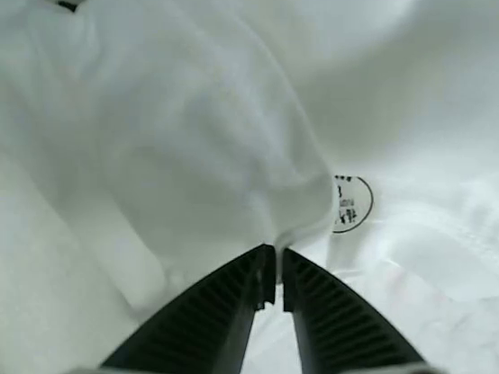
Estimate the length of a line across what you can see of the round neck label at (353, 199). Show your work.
Real size ≈ 2.1 cm
Endpoints: (353, 230), (354, 176)
Size in pixels = sqrt((354 - 353)^2 + (230 - 176)^2) = 54 px
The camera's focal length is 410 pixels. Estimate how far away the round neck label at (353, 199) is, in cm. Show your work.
Depth = focal length * real size / size in pixels = 410 * 2.1 / 54 = 15.9 cm
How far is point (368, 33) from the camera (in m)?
0.126
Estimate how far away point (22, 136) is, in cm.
14.4
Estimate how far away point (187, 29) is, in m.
0.126
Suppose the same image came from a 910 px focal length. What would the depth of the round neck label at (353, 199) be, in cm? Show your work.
Depth = focal length * real size / size in pixels = 910 * 2.1 / 54 = 35.4 cm
